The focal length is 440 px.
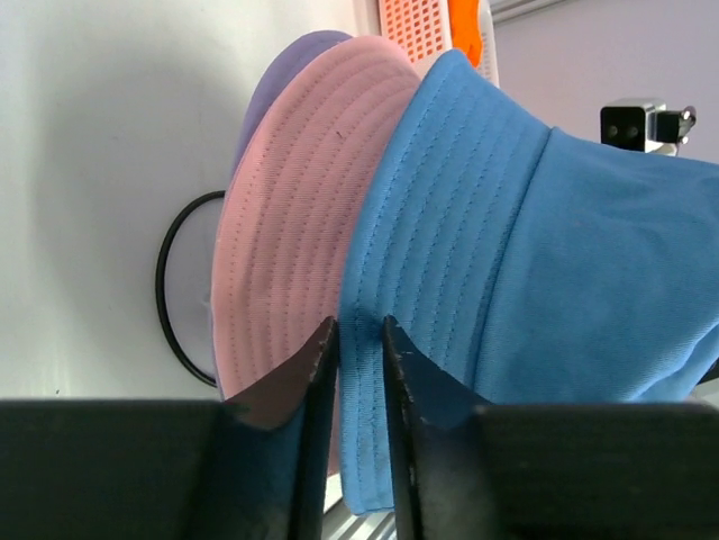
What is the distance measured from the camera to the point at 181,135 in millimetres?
288

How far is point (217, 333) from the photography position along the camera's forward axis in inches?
6.39

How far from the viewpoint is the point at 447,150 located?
0.526 feet

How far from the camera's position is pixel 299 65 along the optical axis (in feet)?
0.60

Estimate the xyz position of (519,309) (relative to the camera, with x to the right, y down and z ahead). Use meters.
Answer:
(0.054, 0.012, 0.151)

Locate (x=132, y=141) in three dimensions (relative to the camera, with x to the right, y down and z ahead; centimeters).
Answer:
(-13.6, -7.8, 25.5)

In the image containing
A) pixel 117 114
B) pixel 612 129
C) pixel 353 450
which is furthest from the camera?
pixel 612 129

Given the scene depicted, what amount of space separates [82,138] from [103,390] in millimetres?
133

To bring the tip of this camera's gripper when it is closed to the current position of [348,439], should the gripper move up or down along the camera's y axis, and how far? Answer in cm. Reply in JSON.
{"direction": "down", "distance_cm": 3.4}

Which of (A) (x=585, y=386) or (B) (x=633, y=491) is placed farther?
(A) (x=585, y=386)

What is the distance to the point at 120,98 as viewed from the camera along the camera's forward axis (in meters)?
0.25

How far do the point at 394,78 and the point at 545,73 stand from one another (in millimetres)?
797

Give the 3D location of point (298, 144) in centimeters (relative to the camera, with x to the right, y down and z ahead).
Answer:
(-2.6, -5.1, 17.2)

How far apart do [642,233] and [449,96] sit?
8.5 centimetres

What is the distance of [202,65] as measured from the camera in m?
0.31

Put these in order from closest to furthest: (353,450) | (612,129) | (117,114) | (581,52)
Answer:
(353,450), (117,114), (612,129), (581,52)

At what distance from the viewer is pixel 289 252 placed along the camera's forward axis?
166mm

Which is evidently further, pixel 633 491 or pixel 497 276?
pixel 497 276

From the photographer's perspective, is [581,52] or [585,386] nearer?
[585,386]

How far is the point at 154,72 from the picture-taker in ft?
0.90

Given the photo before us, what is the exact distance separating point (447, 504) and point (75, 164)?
253mm

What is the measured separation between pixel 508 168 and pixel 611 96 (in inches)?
31.39

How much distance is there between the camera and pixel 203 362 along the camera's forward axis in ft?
0.94

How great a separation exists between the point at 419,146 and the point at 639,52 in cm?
84.8

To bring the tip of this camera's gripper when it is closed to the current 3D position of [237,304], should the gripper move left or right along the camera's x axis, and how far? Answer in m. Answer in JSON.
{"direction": "left", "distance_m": 0.044}

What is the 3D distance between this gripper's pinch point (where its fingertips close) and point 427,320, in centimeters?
2.4

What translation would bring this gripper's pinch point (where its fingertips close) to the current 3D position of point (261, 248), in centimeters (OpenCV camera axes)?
(-3.6, -2.7, 1.5)
